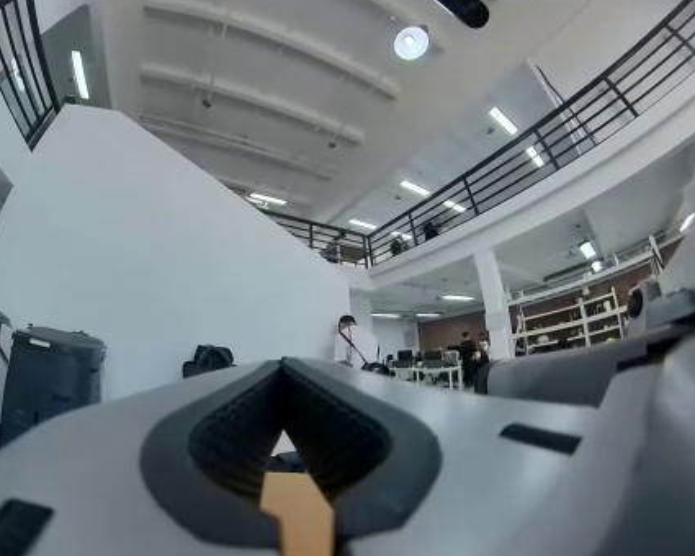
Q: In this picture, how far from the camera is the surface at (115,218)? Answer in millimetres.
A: 1787 millimetres
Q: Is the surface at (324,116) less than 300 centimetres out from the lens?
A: no
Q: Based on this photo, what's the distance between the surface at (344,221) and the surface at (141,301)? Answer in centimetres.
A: 938.0 centimetres
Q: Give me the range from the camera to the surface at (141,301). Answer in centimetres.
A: 186.9 centimetres
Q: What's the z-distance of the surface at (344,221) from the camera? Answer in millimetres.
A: 10638 millimetres
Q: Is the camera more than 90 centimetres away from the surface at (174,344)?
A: yes
